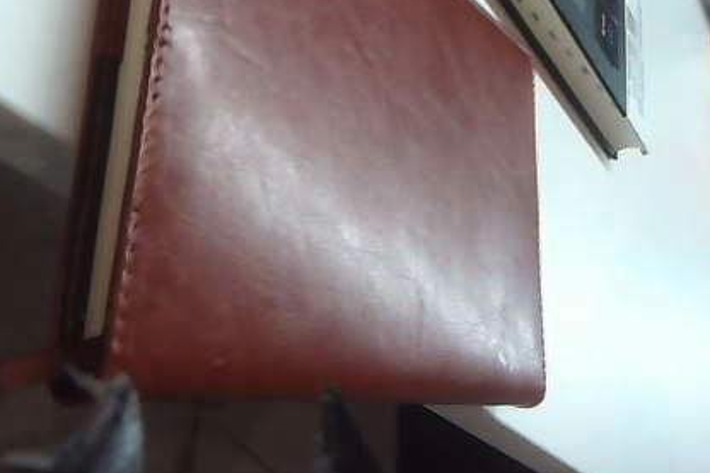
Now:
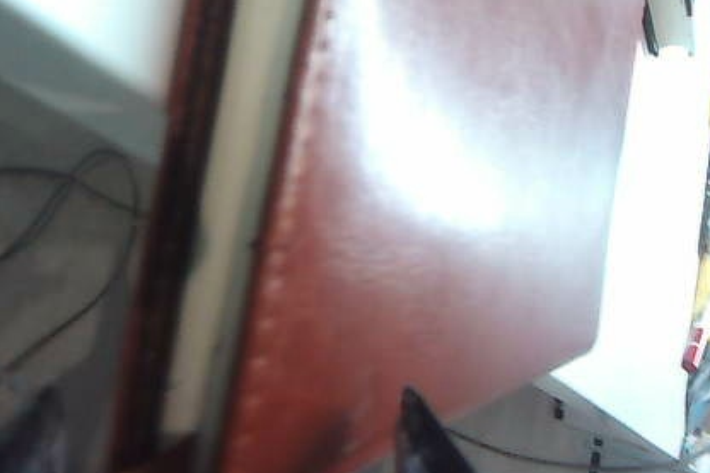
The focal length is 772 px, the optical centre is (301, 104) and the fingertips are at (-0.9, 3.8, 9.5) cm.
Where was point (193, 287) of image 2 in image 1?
[97, 254]
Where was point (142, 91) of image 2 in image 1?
[56, 136]
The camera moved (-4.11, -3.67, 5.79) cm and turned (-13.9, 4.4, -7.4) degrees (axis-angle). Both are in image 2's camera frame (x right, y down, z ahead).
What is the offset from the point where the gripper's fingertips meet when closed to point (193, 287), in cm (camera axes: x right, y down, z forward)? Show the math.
Same point in image 1: (97, 254)
Lens distortion: small
Without the rotation = (97, 254) rotated by (13.9, -4.4, 7.4) degrees = (29, 35)
Shift in y = 35 − 287 = -252 px
Pixels from centre = 35 − 104 = -69 px
Depth = (focal length × move down − pixels from centre × move ahead) ÷ shift = (772 × (-3.67) − (-69) × 5.79) ÷ (-252) = (-2833.24 − (-399.51)) ÷ (-252) = -2433.73 ÷ (-252) = 9.7 cm
Right of the camera = (x − centre x) × depth ÷ focal length = (193 − 301) × 9.7 ÷ 772 = -1.4 cm
Down from the camera = (y − centre y) × depth ÷ focal length = (287 − 104) × 9.7 ÷ 772 = 2.3 cm
Offset = (right, down, depth) − fingertips = (-1.4, 2.3, 9.7) − (-0.9, 3.8, 9.5) = (-0.5, -1.5, 0.2) cm
Between the fingers? maybe
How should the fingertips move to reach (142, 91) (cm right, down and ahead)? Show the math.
Same point in image 1: (56, 136)
Lens distortion: small
Without the rotation = (56, 136) rotated by (13.9, -4.4, 7.4) degrees = (-8, -93)
Shift in y = -93 − 91 = -184 px
Pixels from centre = -93 − 104 = -197 px
Depth = (focal length × move down − pixels from centre × move ahead) ÷ shift = (772 × (-3.67) − (-197) × 5.79) ÷ (-184) = (-2833.24 − (-1140.63)) ÷ (-184) = -1692.61 ÷ (-184) = 9.2 cm
Right of the camera = (x − centre x) × depth ÷ focal length = (142 − 301) × 9.2 ÷ 772 = -1.9 cm
Down from the camera = (y − centre y) × depth ÷ focal length = (91 − 104) × 9.2 ÷ 772 = -0.2 cm
Offset = (right, down, depth) − fingertips = (-1.9, -0.2, 9.2) − (-0.9, 3.8, 9.5) = (-1.0, -4.0, -0.3) cm
Between the fingers? no
